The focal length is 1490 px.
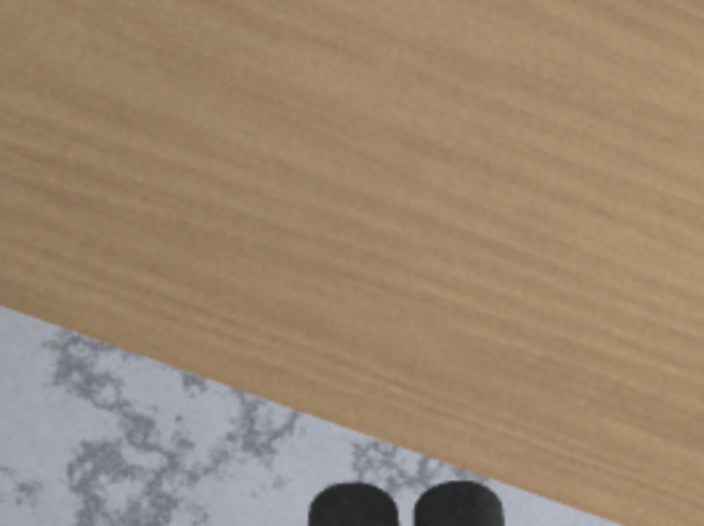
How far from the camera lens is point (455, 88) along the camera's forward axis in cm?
54.5

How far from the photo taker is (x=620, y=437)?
1.955 ft

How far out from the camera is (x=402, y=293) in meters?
0.57

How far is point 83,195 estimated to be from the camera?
0.56m

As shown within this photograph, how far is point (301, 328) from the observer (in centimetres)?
57.8

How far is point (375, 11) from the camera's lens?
53.5 cm
